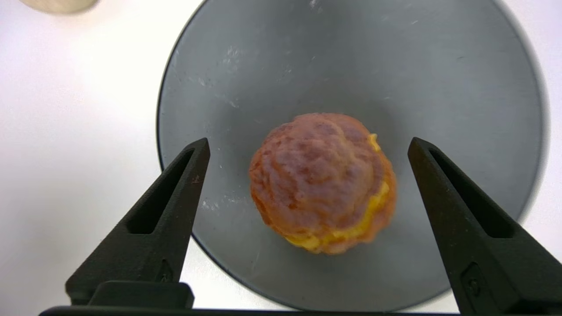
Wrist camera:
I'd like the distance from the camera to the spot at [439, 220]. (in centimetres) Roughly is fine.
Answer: 10
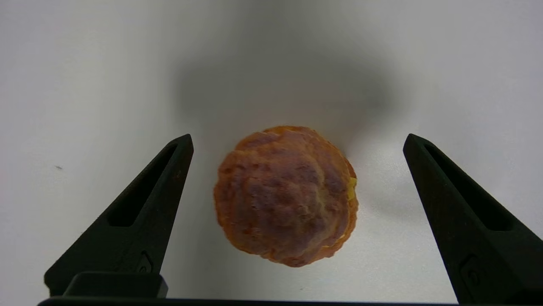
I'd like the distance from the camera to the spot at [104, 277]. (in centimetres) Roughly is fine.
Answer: 6
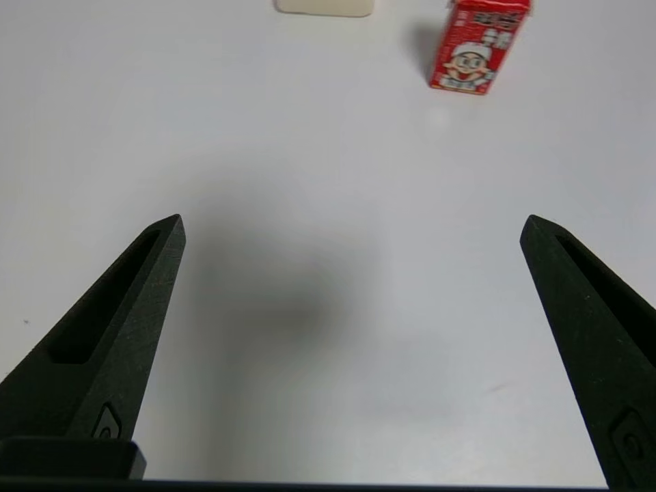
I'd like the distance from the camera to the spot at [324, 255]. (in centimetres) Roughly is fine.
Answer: 34
